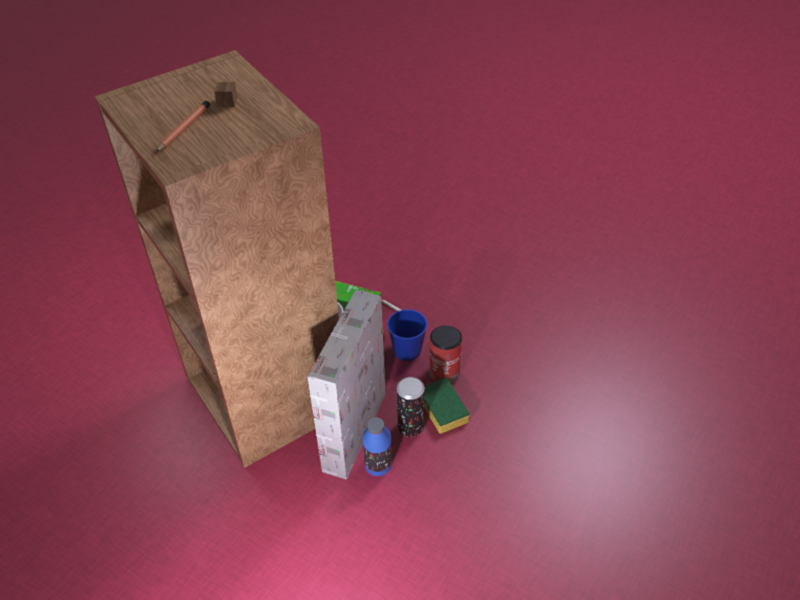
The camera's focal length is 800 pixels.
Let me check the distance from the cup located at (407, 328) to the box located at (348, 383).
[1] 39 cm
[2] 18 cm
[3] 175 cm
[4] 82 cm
[1]
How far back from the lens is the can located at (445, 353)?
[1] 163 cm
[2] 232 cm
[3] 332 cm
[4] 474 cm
[1]
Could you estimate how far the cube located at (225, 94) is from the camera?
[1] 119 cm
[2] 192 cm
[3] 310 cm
[1]
